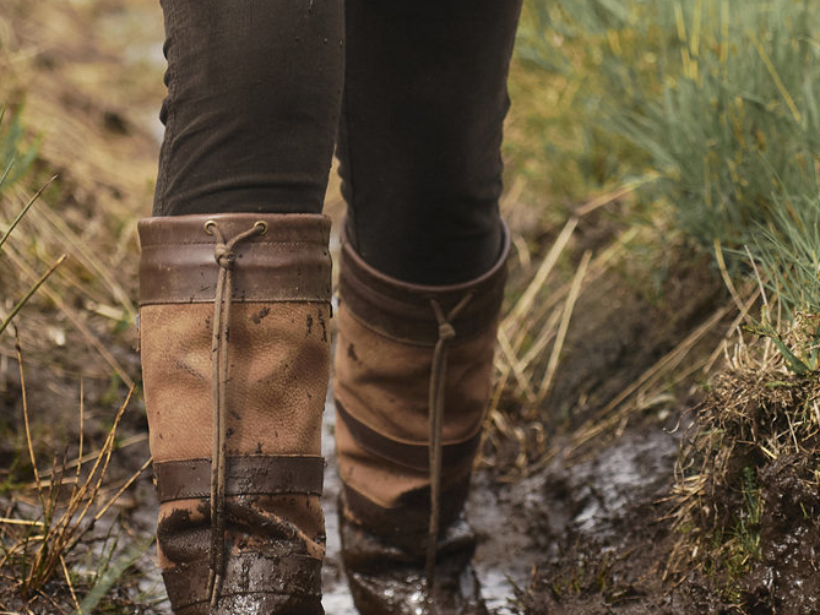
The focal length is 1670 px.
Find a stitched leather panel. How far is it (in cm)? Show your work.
Location: (251, 384)
Endpoints: (144, 388), (326, 369)
Span in the image = √((326 − 144)² + (388 − 369)²) = 183 px
Physical span ≈ 12.8 cm
Depth = focal length × physical span / span in the image = 1670 × 12.8 / 183 = 116.8 cm
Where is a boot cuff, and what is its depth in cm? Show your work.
Location: (250, 257)
Endpoints: (140, 259), (331, 256)
Span in the image = √((331 − 140)² + (259 − 256)²) = 191 px
Physical span ≈ 13.2 cm
Depth = focal length × physical span / span in the image = 1670 × 13.2 / 191 = 115.4 cm
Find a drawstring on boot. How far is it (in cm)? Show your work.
Location: (221, 393)
Endpoints: (212, 604), (215, 219)
Span in the image = √((215 − 212)² + (604 − 219)²) = 385 px
Physical span ≈ 26.4 cm
Depth = focal length × physical span / span in the image = 1670 × 26.4 / 385 = 114.5 cm
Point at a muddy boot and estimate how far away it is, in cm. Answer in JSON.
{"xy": [245, 532], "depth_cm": 116.1}
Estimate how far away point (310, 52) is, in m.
1.113
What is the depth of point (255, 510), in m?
1.152
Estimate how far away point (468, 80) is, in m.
1.323
